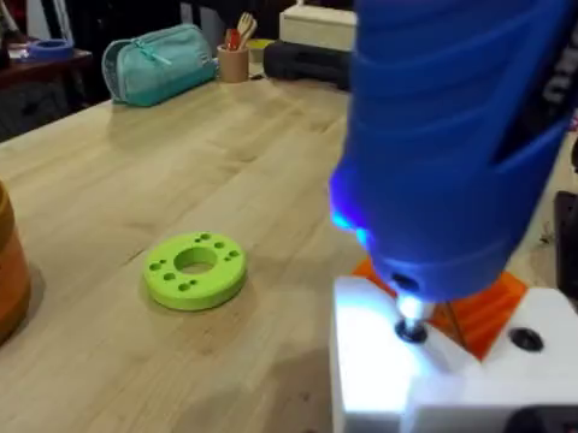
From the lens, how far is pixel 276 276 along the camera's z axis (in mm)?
412

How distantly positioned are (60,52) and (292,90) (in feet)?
2.73

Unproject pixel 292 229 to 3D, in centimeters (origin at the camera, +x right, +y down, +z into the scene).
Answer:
(0.4, 1.4, 47.4)

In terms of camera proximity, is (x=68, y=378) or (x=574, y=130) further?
(x=574, y=130)

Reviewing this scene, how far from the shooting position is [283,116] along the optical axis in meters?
0.73

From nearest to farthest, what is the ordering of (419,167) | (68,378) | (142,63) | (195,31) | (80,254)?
(419,167)
(68,378)
(80,254)
(142,63)
(195,31)

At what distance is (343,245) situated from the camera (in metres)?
0.45

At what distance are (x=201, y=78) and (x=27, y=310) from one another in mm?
579

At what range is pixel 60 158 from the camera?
0.58 meters

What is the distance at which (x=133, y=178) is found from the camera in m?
0.55

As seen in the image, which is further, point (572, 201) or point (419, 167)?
point (572, 201)

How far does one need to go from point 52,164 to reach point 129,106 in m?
0.20

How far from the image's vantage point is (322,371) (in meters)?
0.33

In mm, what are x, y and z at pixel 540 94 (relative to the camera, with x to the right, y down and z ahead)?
(48, -23, 81)

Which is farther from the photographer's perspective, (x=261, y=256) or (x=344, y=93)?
(x=344, y=93)

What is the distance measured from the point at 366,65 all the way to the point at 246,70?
32.72 inches

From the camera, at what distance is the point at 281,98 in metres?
0.80

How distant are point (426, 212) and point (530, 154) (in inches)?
0.94

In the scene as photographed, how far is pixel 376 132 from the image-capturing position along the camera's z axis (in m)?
0.10

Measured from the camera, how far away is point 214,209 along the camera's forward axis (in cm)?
49.8

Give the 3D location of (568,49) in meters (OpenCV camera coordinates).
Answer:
(0.052, -0.031, 0.078)

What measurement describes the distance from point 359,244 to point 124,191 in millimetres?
279

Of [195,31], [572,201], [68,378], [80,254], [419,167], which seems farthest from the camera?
[195,31]
